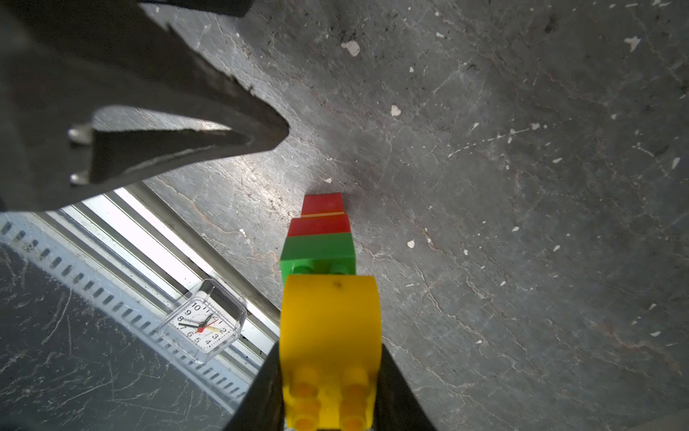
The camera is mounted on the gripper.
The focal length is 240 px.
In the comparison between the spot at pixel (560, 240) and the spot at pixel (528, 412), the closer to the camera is the spot at pixel (560, 240).
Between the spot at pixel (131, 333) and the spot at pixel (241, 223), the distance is 7 in.
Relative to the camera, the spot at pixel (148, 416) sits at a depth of 13 in.
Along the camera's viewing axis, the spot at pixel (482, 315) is 11 in out.
